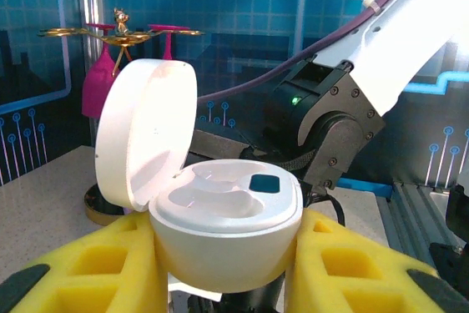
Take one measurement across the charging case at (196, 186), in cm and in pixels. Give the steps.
True size ≈ 5.9 cm
Opposite edges: (109, 93), (279, 275)
Apparent size = √((279 - 109)² + (275 - 93)²) = 249 px
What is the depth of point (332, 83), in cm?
22.5
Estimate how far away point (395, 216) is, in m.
0.59
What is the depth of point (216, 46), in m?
0.74
